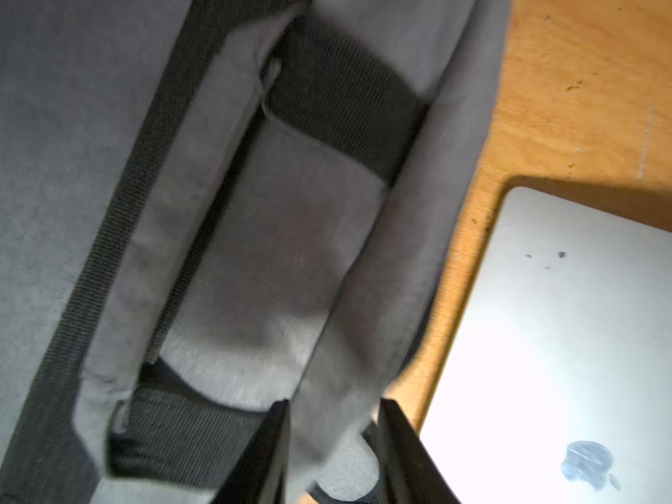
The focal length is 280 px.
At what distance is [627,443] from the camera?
254 millimetres

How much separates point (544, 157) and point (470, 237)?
0.078 m

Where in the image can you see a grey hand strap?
(408, 217)

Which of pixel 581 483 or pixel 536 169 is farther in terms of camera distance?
pixel 581 483

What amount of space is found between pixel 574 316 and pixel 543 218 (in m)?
0.077

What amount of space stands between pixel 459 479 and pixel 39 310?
11.13 inches

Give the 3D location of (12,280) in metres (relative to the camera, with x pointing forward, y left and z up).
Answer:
(0.107, 0.131, -0.011)

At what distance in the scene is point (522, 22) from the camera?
0.194 metres

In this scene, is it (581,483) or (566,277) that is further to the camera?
(581,483)

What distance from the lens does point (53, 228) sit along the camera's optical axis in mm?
108

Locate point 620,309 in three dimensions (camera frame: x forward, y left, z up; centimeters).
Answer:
(23.5, -22.5, -4.3)

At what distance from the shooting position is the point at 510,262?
8.29 inches

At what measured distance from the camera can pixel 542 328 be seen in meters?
0.222

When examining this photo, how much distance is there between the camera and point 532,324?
0.220m

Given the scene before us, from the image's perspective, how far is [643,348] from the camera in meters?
0.244

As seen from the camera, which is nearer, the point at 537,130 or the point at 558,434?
the point at 537,130

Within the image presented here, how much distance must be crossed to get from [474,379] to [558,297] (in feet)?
0.286

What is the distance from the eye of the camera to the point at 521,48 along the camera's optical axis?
0.197m
